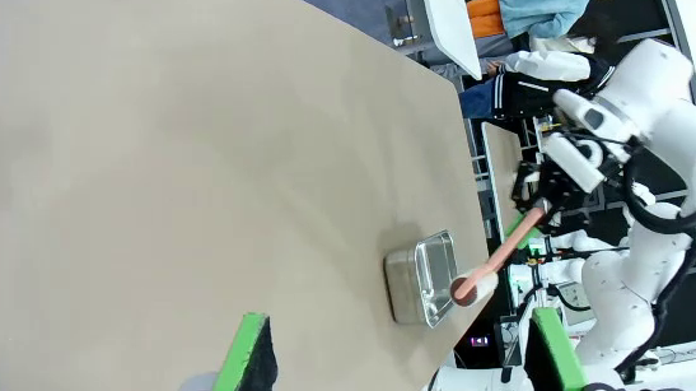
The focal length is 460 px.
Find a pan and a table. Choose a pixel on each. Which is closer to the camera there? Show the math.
Pan: pixel (421, 277), depth: about 63.5 cm
Table: pixel (181, 162), depth: about 35.2 cm
Compare the depths: 35.2 < 63.5
Closer: table
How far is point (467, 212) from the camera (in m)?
1.13
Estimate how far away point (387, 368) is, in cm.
61.2
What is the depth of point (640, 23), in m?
3.92
